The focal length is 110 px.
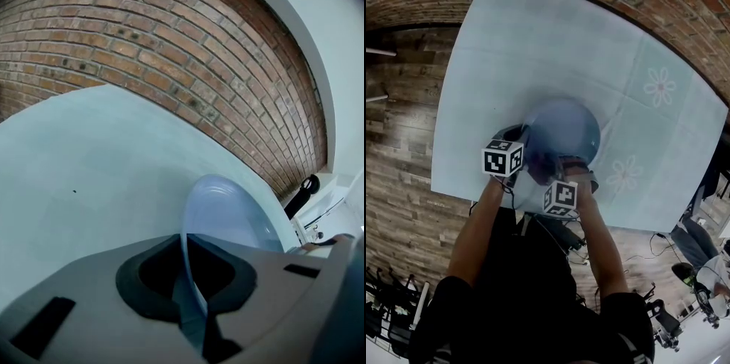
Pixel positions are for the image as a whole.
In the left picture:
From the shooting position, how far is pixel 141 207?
0.122 meters

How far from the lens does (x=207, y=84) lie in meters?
0.355

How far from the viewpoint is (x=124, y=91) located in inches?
11.98

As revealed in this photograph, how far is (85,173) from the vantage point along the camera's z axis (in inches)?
3.94

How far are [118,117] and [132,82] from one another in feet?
0.939

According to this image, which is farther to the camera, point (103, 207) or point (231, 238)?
point (231, 238)

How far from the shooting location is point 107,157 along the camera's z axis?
0.426 ft

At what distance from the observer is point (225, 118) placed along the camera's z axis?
46.0cm

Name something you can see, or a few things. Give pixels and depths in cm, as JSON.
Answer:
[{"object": "blue plate", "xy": [229, 213], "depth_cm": 17.6}]

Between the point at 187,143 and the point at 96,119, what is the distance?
224 millimetres

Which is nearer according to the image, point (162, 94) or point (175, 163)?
point (175, 163)

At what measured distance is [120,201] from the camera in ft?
0.359

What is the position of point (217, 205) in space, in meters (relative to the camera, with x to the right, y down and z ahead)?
(0.056, 0.037, 0.170)

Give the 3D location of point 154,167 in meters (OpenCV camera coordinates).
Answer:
(-0.042, -0.023, 0.172)

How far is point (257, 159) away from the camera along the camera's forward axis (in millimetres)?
643

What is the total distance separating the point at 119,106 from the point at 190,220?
0.299 m

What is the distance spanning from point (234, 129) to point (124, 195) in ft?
1.880
